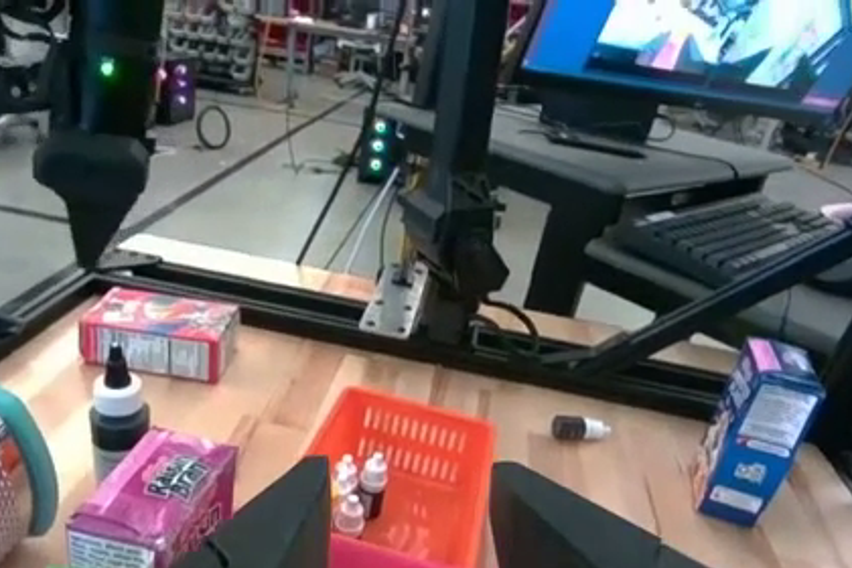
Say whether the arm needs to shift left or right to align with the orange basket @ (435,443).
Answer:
right
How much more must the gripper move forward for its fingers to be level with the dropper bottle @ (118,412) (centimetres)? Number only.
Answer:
24.8
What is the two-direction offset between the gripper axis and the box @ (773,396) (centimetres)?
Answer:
right: 27.5, down: 11.1
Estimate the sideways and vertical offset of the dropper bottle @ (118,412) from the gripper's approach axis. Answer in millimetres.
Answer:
left: 145, down: 95
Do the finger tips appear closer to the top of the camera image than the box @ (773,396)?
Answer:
no
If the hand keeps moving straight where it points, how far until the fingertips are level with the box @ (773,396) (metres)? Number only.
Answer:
0.316
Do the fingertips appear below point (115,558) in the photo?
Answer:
no
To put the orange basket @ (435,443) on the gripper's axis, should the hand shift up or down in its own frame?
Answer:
down
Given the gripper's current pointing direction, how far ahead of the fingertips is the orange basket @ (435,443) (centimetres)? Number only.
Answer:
33.4
